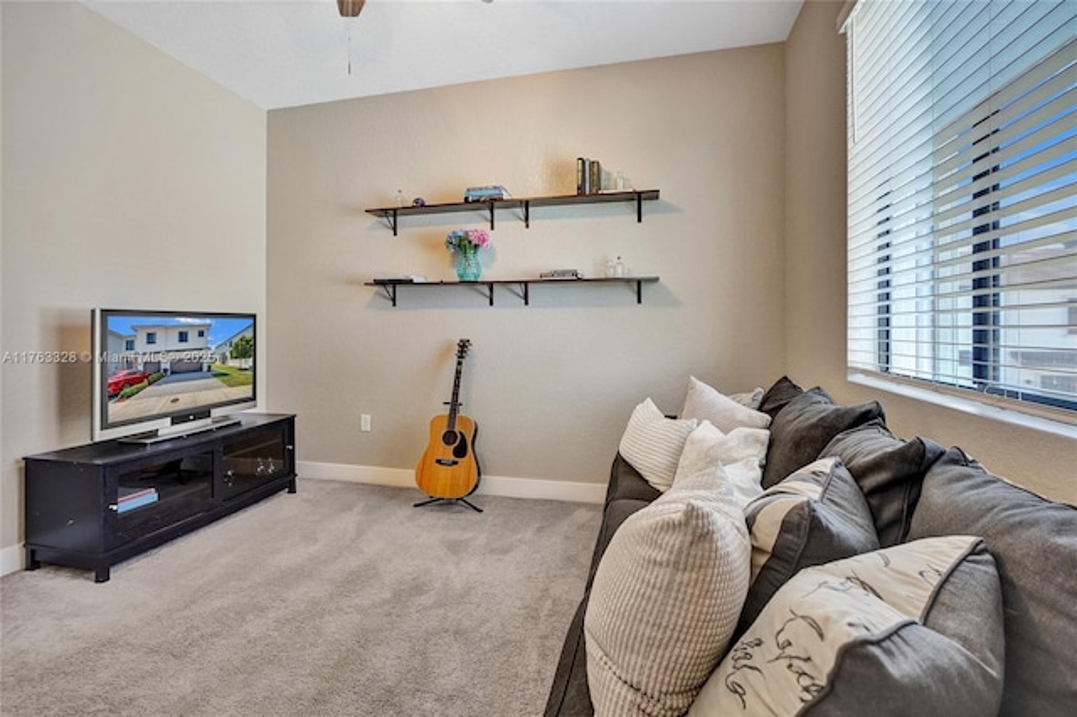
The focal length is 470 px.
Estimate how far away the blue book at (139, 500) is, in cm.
226.0
